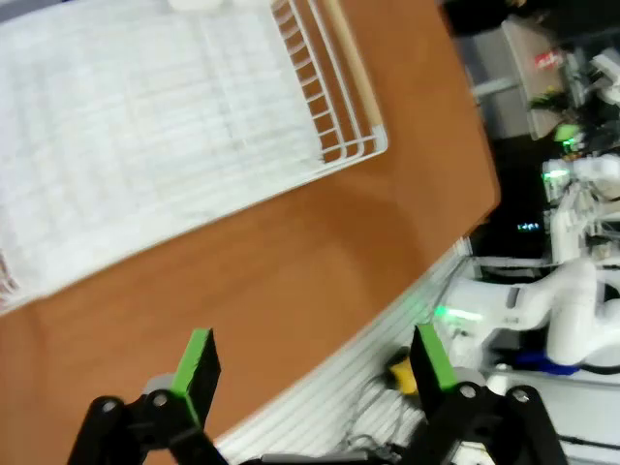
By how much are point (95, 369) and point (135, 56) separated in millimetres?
360

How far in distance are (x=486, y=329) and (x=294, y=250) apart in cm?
60.2

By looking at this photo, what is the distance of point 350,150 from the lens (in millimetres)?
527

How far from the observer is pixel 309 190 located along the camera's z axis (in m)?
0.487

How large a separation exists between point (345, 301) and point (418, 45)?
1.853 feet

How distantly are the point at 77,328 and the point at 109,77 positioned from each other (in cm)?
28.0

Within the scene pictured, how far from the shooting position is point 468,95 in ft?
2.583

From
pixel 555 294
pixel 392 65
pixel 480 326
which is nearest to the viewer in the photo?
pixel 392 65

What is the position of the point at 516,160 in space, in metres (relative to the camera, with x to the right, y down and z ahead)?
(1.082, -0.404, 1.585)

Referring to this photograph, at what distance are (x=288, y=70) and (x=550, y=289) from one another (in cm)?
73.1

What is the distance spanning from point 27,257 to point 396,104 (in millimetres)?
616

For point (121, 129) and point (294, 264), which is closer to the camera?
point (121, 129)

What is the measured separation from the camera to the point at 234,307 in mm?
420

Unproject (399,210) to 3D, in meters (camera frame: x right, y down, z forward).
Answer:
(0.158, -0.048, 0.603)

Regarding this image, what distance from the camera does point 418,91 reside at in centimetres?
64.9

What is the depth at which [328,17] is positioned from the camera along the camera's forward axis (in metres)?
0.512

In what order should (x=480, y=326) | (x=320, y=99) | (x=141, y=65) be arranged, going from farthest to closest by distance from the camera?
(x=480, y=326) → (x=320, y=99) → (x=141, y=65)

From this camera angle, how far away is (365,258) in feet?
1.811

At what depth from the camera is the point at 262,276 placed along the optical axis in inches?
17.45

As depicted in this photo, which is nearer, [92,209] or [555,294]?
[92,209]

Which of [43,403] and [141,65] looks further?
[141,65]

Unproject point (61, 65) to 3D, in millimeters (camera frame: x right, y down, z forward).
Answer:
(-279, -194, 290)

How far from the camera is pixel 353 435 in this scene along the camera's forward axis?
0.632 metres
